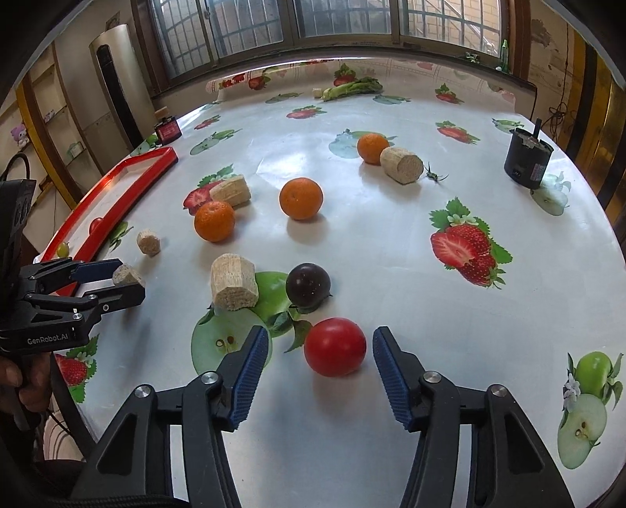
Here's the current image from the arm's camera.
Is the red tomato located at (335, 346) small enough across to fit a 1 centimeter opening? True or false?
False.

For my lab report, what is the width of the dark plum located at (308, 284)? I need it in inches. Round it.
1

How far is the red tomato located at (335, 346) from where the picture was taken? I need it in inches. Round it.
4

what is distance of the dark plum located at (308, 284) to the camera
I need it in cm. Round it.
14

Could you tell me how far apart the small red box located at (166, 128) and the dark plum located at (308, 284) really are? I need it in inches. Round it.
22

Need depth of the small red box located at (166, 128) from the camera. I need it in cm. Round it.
40

